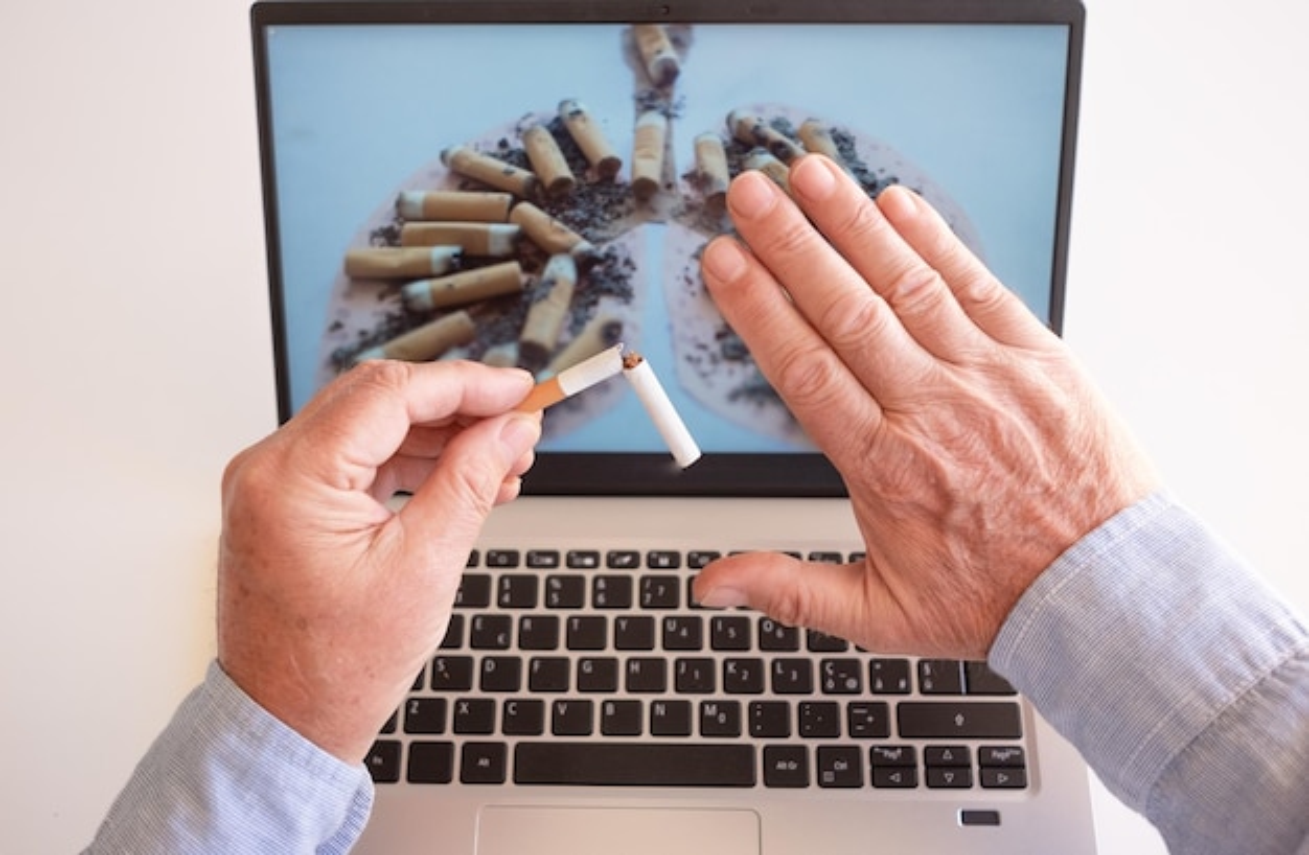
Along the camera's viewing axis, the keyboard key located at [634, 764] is 58.9 cm out.
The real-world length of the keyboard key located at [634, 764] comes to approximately 9.4 cm.
